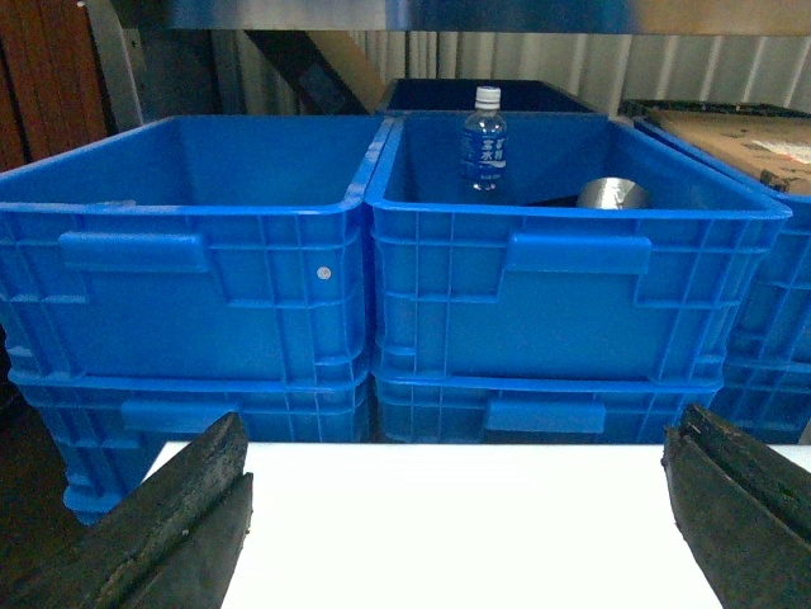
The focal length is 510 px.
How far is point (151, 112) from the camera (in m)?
0.797
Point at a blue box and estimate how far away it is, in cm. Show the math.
Location: (497, 286)
Edges: (376, 244), (769, 251)
Apparent size = sqrt((769 - 376)**2 + (251 - 244)**2) = 393 px
Physical size ~ 29.7 cm
Depth = focal length * physical size / apparent size = 510 * 29.7 / 393 = 38.5 cm
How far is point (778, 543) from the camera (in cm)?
7.1
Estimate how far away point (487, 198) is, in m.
0.702
